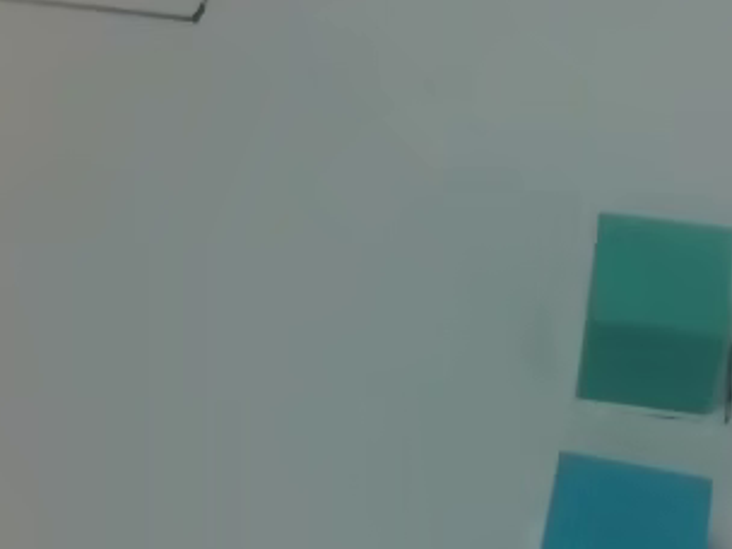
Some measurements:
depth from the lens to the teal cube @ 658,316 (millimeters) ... 404
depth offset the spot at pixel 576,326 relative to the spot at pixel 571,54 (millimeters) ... -86
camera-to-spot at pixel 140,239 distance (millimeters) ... 475
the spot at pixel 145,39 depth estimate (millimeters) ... 540
